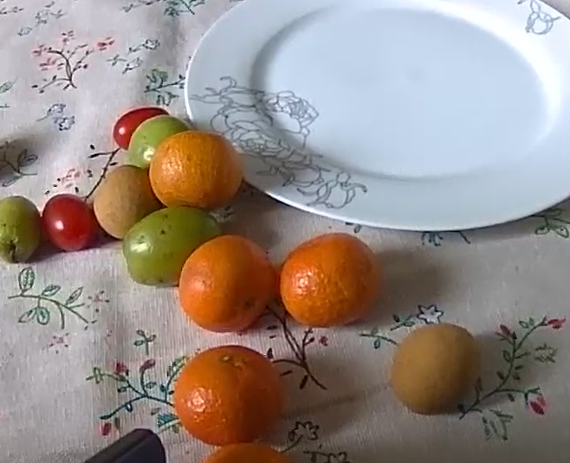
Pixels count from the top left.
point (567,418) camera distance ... 0.189 meters.
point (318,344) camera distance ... 0.217 meters.
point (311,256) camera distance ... 0.209 meters.
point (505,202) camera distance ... 0.237 meters.
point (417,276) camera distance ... 0.233 meters.
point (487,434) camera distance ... 0.189 meters.
